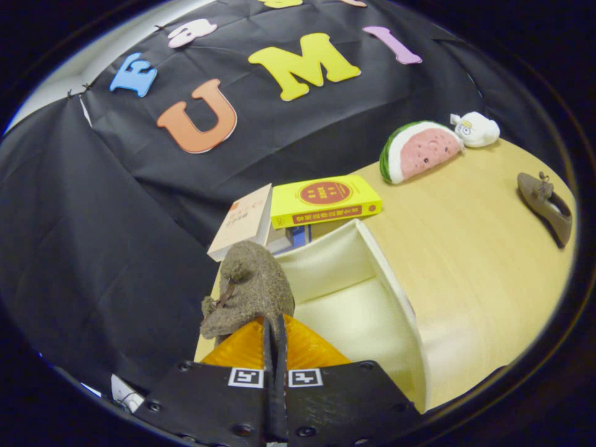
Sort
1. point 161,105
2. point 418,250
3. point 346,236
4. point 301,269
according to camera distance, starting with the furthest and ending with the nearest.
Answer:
point 161,105
point 418,250
point 301,269
point 346,236

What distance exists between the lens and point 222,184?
792 millimetres

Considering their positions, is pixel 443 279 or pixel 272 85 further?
pixel 272 85

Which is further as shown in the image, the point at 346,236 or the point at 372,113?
the point at 372,113

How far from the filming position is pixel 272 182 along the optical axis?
81.1 cm

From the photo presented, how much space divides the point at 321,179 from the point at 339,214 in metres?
0.171

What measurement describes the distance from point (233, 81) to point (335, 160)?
559mm

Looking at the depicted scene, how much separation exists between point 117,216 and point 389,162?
1.001 meters

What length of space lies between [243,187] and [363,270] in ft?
2.191

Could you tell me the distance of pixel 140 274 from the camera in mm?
586

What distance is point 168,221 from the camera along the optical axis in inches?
31.19

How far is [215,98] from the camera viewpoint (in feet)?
1.899

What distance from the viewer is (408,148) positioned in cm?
44.4

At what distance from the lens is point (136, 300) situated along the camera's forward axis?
52.0 cm

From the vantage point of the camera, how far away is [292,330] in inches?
4.55

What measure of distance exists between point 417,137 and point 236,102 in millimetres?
645

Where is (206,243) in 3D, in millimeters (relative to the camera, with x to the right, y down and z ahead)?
(-479, 121, 969)

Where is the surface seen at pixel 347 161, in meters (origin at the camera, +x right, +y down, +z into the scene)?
(0.205, -0.292, 0.768)

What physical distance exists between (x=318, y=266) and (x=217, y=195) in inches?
27.04

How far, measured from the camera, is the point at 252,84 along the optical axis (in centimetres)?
56.1

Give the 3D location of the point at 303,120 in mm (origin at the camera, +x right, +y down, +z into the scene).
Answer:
(30, -447, 666)

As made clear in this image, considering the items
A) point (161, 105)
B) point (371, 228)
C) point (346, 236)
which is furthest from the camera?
point (161, 105)

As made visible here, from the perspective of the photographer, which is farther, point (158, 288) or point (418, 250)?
point (158, 288)
